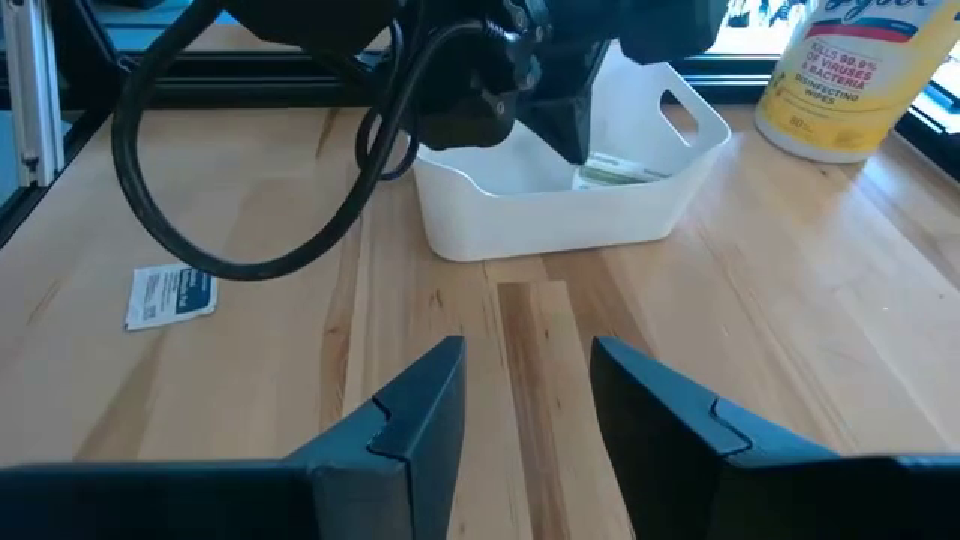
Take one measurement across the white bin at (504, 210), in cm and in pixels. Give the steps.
Actual size ≈ 20.3 cm
Edges: (434, 249), (707, 104)
Size in the image = √((707 − 434)² + (249 − 104)²) = 309 px
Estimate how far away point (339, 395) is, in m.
0.255
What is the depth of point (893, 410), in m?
0.263
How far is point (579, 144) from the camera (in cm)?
27.9
